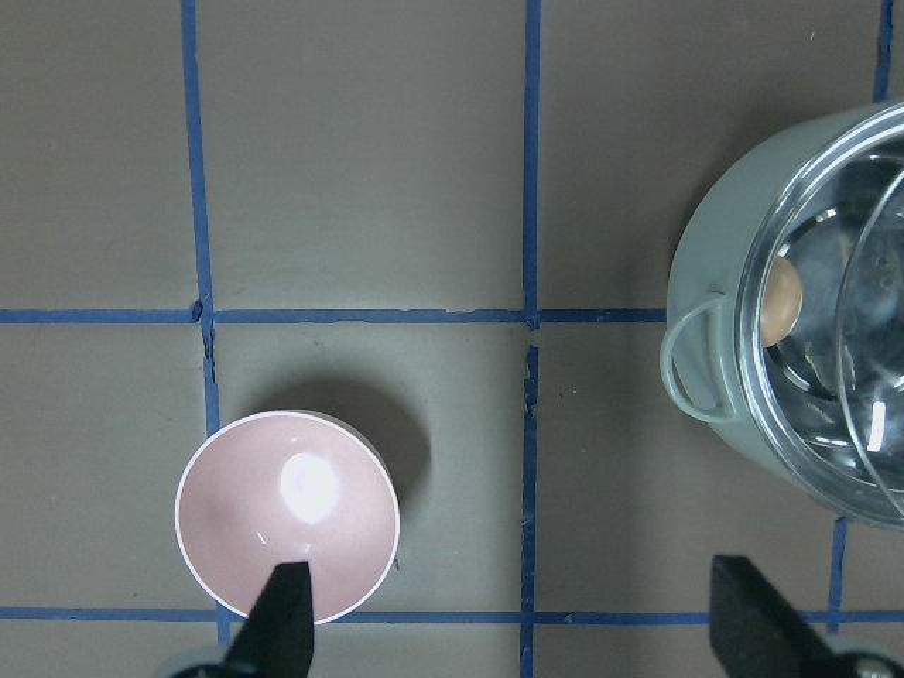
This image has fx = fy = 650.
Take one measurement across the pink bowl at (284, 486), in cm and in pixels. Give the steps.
Actual size: about 14.8 cm
Edge pixels: (175, 516), (399, 516)
Size in the image = 399 - 175 = 224 px
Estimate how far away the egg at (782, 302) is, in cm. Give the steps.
Actual size: about 5.3 cm
Edge pixels: (773, 344), (791, 263)
Size in the image = sqrt((791 - 773)^2 + (344 - 263)^2) = 83 px
Distance = focal length * actual size / size in the image = 650 * 5.3 / 83 = 41.5 cm
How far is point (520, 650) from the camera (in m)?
0.518
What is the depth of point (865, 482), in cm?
37.1
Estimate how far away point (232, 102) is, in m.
0.463
